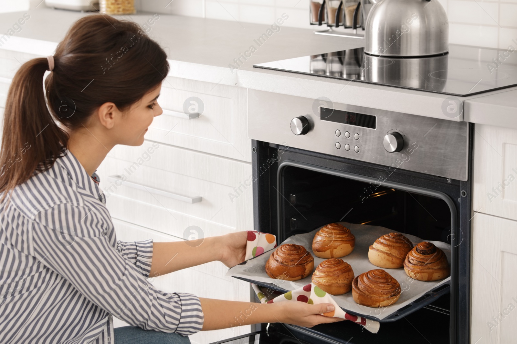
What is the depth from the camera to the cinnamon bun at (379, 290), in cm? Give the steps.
Edges: (352, 288), (400, 288)
Physical size across the view ≈ 9.3 cm
Size in the image = 400 - 352 = 48 px
Focal length ≈ 1460 px
Depth = focal length · physical size / size in the image = 1460 · 9.3 / 48 = 282.9 cm
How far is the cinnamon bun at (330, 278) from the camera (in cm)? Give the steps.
Edges: (311, 277), (354, 277)
Physical size across the view ≈ 8.4 cm
Size in the image = 354 - 311 = 43 px
Depth = focal length · physical size / size in the image = 1460 · 8.4 / 43 = 285.2 cm
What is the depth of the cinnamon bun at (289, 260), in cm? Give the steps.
Edges: (265, 263), (314, 263)
Physical size across the view ≈ 9.6 cm
Size in the image = 314 - 265 = 49 px
Depth = focal length · physical size / size in the image = 1460 · 9.6 / 49 = 286.0 cm
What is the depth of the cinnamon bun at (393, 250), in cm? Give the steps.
Edges: (369, 247), (412, 247)
Physical size across the view ≈ 8.8 cm
Size in the image = 412 - 369 = 43 px
Depth = focal length · physical size / size in the image = 1460 · 8.8 / 43 = 298.8 cm
